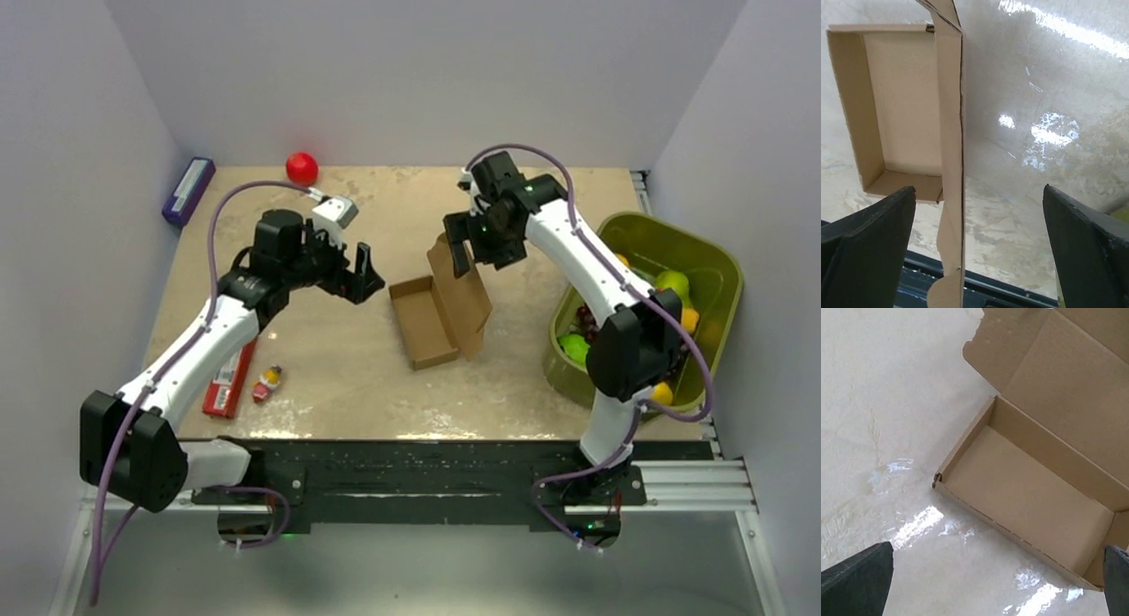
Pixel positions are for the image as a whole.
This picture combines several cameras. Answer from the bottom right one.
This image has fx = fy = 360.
<question>how much left or right till im lined up with the tray at (1037, 490)</question>
<answer>1.3 inches right to line up with the tray at (1037, 490).</answer>
<question>What's the remaining forward stroke to the tray at (1037, 490)?</question>
<answer>Roughly 6.6 inches ahead of the tips.</answer>
